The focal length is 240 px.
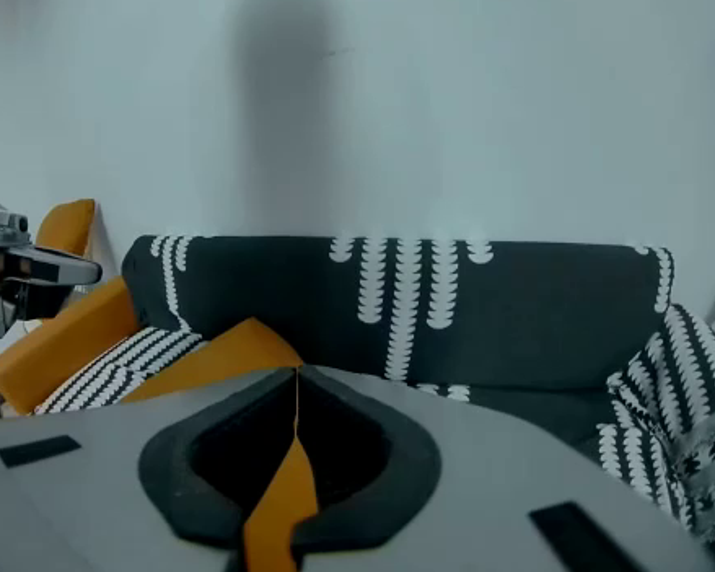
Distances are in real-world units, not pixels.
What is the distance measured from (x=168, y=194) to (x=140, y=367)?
1.679ft

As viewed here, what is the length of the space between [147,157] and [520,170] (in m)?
0.930

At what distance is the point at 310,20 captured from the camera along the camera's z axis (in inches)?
11.45

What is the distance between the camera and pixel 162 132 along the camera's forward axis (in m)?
0.441

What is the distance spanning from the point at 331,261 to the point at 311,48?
0.424m

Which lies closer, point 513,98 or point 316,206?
point 513,98

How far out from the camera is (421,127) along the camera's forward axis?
0.387 meters

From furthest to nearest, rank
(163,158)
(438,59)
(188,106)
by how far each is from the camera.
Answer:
(163,158) → (188,106) → (438,59)

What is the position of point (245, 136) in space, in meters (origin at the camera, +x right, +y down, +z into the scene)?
(-0.237, -0.326, 0.434)

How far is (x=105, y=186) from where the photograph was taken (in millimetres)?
567

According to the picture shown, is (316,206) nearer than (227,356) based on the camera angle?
No

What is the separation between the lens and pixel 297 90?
14.66 inches

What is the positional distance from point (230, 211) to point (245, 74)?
329 millimetres

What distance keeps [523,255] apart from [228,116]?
670 millimetres

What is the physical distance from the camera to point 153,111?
1.336 ft

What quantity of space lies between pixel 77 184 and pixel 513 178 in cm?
154.2

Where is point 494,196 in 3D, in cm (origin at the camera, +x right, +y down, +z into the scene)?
(26.3, -15.7, 43.2)

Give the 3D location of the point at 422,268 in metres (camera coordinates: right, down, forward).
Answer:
(0.122, -0.032, 0.465)

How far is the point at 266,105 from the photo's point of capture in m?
0.392

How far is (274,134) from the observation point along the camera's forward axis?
1.399ft

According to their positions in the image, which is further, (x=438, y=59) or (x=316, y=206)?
(x=316, y=206)

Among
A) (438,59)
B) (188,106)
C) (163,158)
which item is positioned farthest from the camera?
(163,158)

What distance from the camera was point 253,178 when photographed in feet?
1.600
